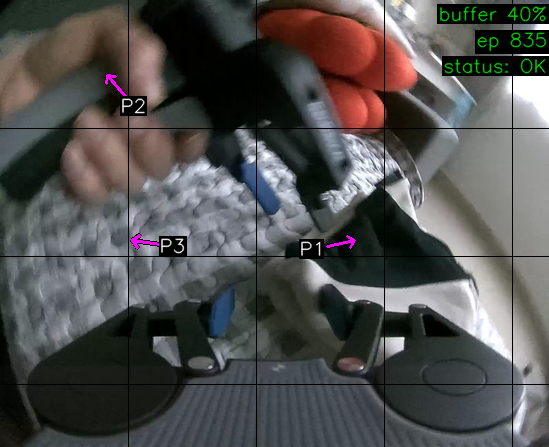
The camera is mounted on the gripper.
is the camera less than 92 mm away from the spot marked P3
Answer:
No.
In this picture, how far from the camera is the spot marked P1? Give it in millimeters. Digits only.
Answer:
208
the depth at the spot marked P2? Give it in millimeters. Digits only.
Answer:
78
